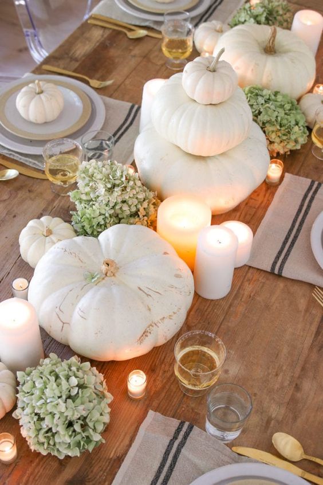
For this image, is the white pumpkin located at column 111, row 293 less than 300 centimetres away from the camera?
Yes.
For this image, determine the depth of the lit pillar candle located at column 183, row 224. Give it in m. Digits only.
1.617
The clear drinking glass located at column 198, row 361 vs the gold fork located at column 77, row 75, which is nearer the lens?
clear drinking glass
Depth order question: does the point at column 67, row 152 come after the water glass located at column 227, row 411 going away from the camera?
Yes.
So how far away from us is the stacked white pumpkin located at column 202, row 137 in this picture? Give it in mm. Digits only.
1629
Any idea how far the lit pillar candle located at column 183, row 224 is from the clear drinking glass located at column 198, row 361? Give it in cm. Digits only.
26.8
